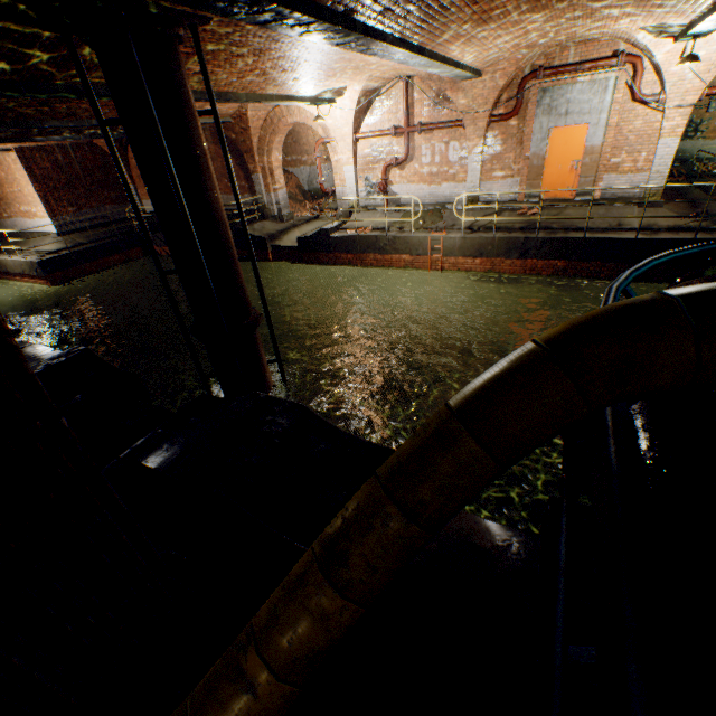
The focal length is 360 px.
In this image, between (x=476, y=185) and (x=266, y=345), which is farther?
(x=266, y=345)

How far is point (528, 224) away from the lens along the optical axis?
12.0m

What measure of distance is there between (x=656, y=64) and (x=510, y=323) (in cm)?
767

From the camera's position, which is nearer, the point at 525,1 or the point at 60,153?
the point at 525,1

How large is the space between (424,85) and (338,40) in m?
9.32

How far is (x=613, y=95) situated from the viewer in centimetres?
1020

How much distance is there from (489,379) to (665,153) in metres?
13.3

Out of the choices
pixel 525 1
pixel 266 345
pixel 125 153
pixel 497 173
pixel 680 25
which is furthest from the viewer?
pixel 125 153

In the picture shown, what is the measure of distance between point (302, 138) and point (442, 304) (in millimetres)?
13724

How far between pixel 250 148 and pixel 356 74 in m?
7.41

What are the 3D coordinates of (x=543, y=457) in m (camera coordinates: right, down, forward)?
(5.44, 2.91, 10.52)

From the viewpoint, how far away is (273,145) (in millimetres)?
15969

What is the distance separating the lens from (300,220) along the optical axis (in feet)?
59.2

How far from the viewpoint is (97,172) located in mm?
19469

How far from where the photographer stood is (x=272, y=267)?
54.3 feet

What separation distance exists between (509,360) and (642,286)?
11786 millimetres

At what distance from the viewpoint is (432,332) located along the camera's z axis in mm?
14438

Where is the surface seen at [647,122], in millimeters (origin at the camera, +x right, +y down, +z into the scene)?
(8312, -6768, 10289)

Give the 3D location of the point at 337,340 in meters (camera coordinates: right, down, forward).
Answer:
(-0.95, -0.79, 16.38)

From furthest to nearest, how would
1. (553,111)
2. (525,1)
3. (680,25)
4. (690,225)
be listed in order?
(553,111) > (690,225) > (680,25) > (525,1)

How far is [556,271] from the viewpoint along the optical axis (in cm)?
1127

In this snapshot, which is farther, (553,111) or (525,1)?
(553,111)

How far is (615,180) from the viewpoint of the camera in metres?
11.2
